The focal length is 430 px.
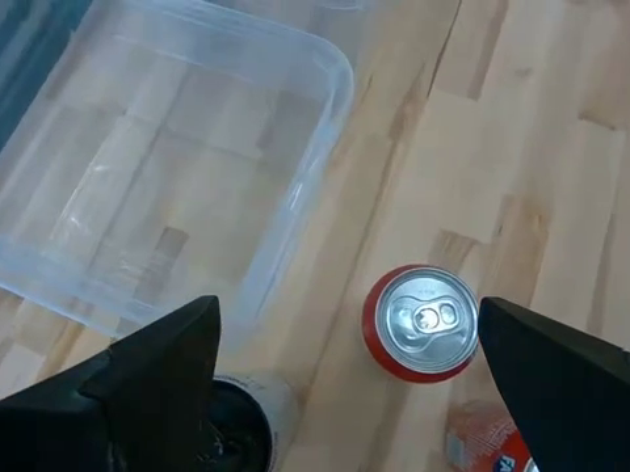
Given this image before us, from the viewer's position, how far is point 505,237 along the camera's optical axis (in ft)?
1.16

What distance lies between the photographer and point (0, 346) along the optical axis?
0.35 metres

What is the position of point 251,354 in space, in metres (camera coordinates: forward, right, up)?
(0.337, -0.051, -0.094)

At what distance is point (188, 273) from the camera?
0.36 metres

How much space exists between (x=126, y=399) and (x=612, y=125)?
44.7cm

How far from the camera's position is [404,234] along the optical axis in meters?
0.36

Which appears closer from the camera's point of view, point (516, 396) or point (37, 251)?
point (516, 396)

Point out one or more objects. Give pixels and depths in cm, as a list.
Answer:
- red can (423, 321): 22.0 cm

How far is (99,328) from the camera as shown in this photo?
34.8 cm

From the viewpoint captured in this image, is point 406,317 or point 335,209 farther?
point 335,209

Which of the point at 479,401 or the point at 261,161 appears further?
the point at 261,161

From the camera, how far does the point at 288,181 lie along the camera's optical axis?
0.38 metres

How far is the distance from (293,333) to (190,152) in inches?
7.41

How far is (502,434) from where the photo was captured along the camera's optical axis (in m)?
0.22

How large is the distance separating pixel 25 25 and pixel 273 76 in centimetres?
24.7

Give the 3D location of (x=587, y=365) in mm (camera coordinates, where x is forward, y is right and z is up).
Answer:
(70, 45, -22)

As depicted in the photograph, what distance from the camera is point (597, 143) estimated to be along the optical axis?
0.37 meters

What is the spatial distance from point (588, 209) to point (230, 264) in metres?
0.30
